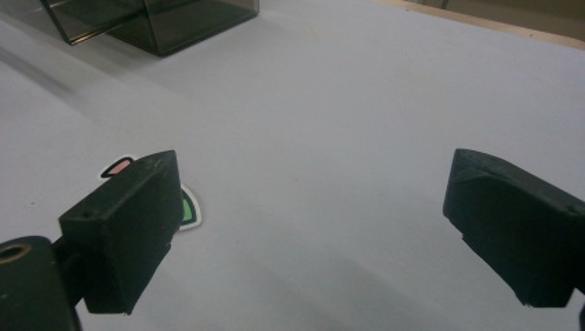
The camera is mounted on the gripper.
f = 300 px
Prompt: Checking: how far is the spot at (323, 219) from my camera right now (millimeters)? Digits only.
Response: 149

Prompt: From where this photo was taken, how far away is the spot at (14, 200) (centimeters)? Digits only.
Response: 14.9

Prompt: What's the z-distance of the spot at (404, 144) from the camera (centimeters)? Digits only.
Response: 19.2

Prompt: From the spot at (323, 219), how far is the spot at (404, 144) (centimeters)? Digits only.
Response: 8.2

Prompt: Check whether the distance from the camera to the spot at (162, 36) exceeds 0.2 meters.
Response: Yep

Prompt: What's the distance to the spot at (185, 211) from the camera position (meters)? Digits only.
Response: 0.147

